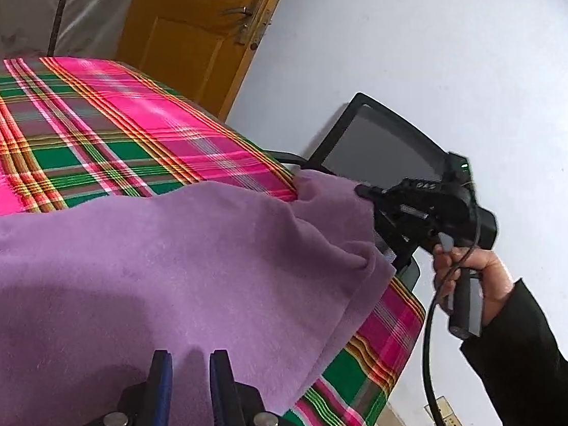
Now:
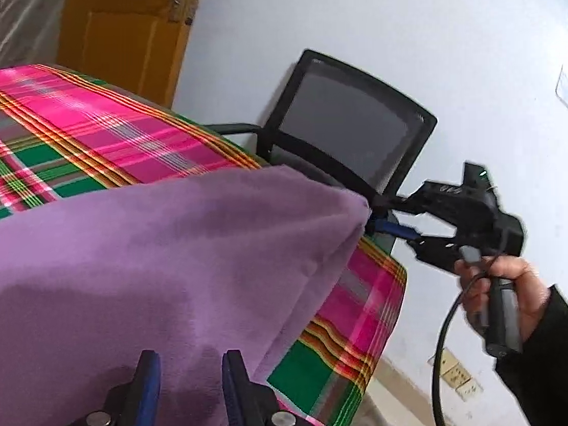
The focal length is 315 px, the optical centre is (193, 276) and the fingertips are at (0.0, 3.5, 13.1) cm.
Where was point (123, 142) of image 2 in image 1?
[204, 156]
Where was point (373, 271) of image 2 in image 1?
[400, 306]
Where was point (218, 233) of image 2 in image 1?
[278, 249]
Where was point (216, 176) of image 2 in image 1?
[280, 202]
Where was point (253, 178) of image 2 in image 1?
[306, 204]
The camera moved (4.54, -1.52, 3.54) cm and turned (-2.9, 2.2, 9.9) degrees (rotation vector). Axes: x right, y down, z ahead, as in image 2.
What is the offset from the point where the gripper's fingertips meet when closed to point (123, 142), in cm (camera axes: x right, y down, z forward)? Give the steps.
Same point in image 1: (204, 156)
Lens distortion: too large to triangulate
Depth by eye ≈ 29.6 cm
Right of the camera ≈ -7.1 cm
Down from the camera ≈ -13.7 cm
From the fingertips = (right, down, depth) − fingertips = (-7.1, -13.7, 29.6) − (0.0, 3.5, 13.1) = (-7.1, -17.2, 16.5) cm
Between the fingers? no
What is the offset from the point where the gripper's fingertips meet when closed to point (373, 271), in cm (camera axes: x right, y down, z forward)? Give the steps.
Same point in image 1: (400, 306)
Lens distortion: noticeable, but triangulation still works here
Corrected for the turn = (400, 306) rotated by (2.9, -2.2, -9.9) degrees = (384, 255)
Shift in y = 255 − 271 = -16 px
Pixels from centre = 255 − 276 = -21 px
Depth = (focal length × move down − pixels from centre × move ahead) ÷ shift = (315 × (-1.52) − (-21) × 3.54) ÷ (-16) = (-478.8 − (-74.34)) ÷ (-16) = -404.46 ÷ (-16) = 25.3 cm
Right of the camera ≈ 16.4 cm
Down from the camera ≈ -0.4 cm
From the fingertips = (right, down, depth) − fingertips = (16.4, -0.4, 25.3) − (0.0, 3.5, 13.1) = (16.4, -3.9, 12.2) cm
Between the fingers? no
